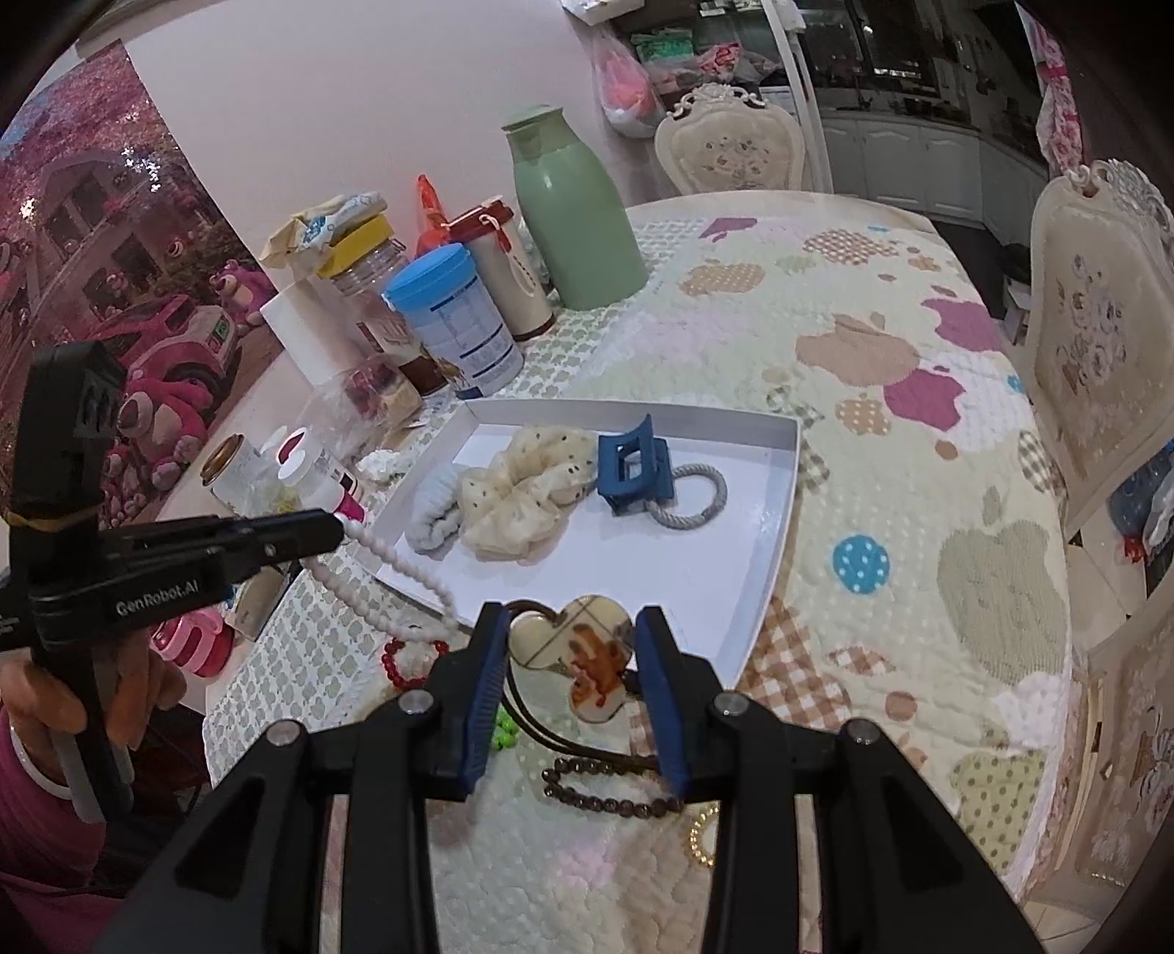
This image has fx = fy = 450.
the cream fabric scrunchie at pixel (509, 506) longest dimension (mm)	137
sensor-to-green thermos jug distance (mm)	460
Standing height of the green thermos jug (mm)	261
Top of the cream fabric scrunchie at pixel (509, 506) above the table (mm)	41
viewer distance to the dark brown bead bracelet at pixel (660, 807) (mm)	195
